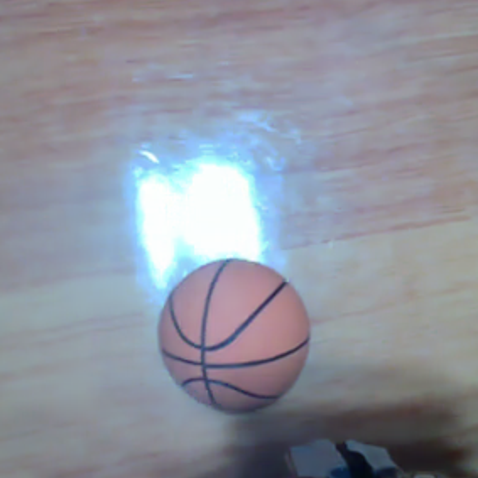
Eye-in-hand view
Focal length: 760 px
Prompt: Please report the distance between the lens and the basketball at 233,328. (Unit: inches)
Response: 10.9 inches.

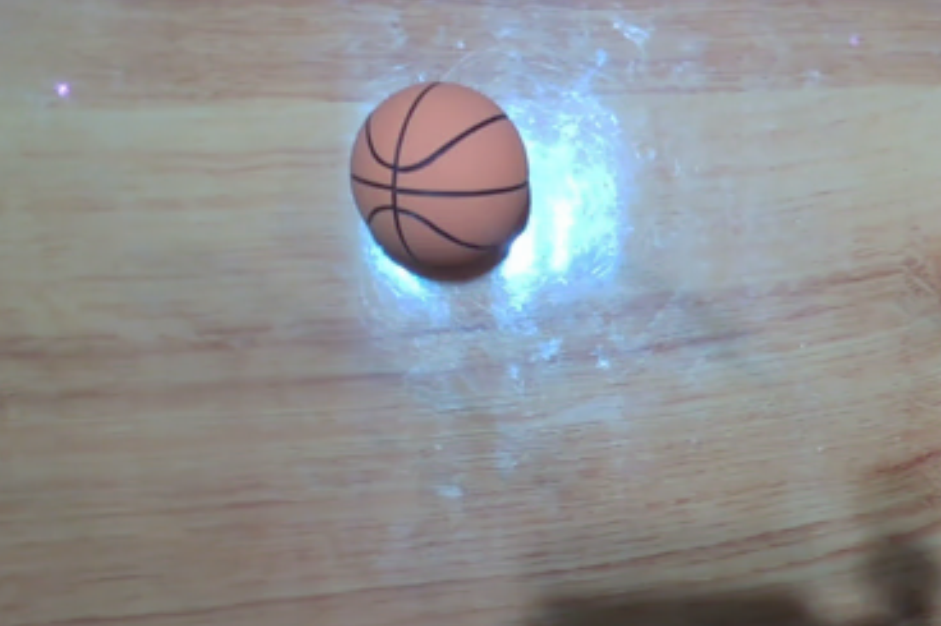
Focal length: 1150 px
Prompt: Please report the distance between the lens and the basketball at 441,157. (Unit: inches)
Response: 14.4 inches.

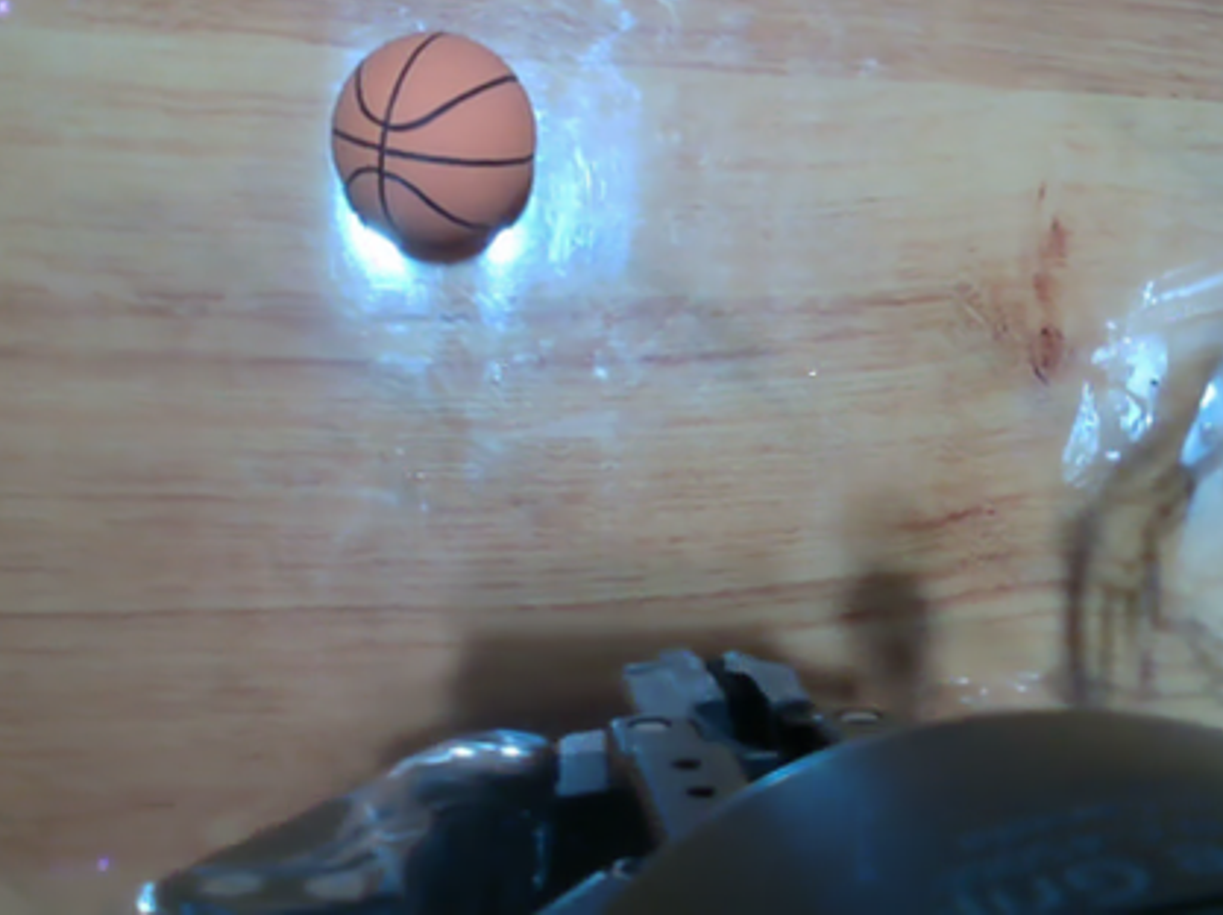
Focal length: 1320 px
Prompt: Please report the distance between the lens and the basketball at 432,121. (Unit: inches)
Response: 14.4 inches.

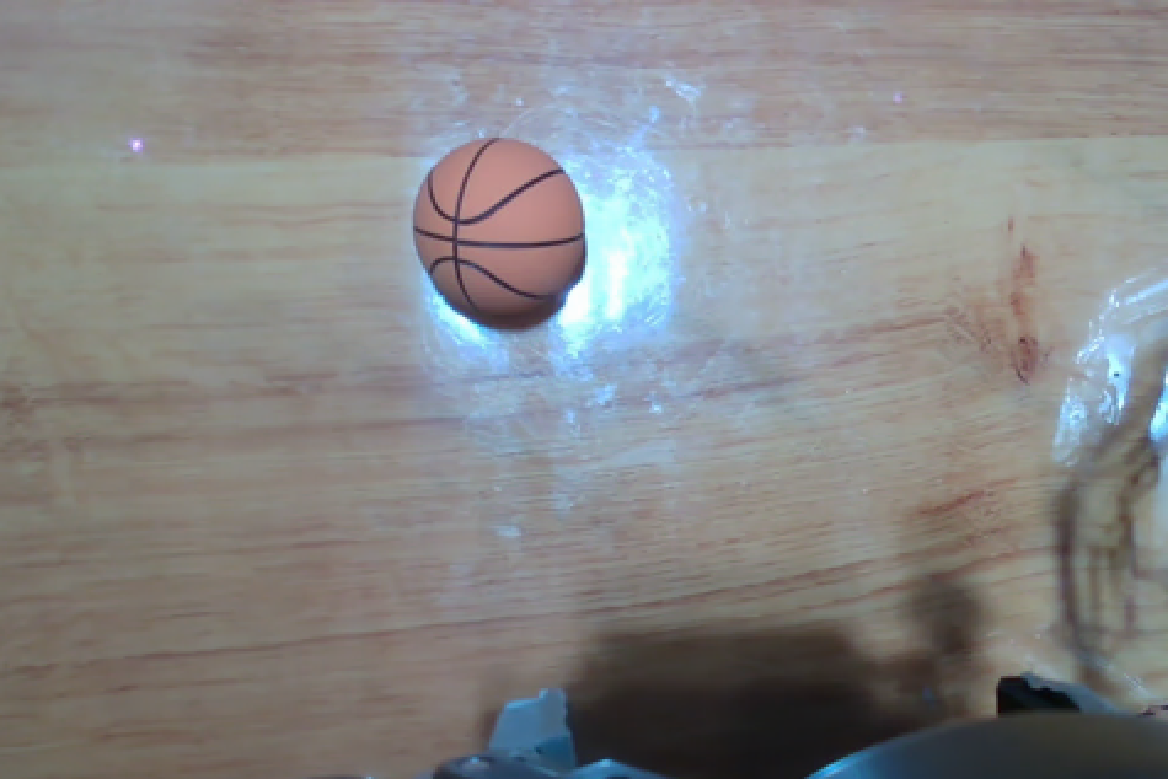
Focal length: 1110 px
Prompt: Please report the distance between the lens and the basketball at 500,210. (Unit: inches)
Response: 14.4 inches.

